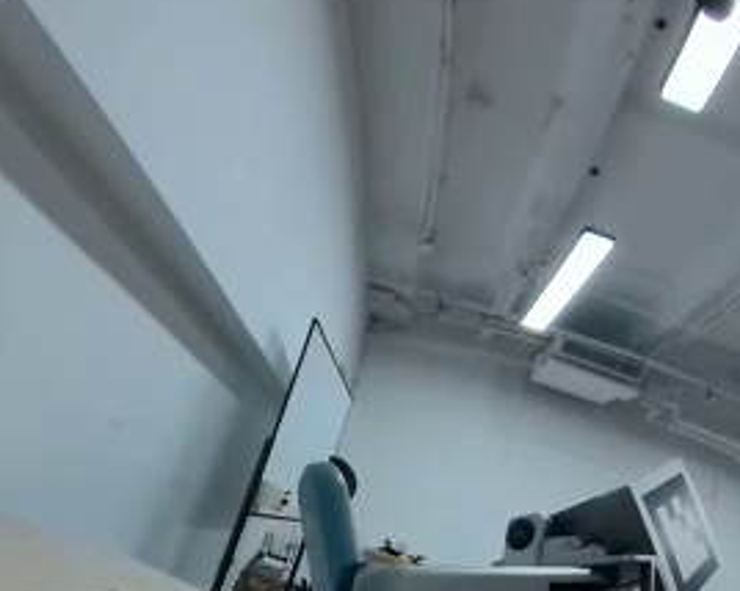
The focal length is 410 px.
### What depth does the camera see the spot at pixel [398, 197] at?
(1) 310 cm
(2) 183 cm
(1) 310 cm

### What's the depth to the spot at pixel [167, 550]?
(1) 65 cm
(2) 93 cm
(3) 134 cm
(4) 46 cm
(3) 134 cm

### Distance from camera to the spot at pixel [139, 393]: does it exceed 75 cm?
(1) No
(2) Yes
(2) Yes

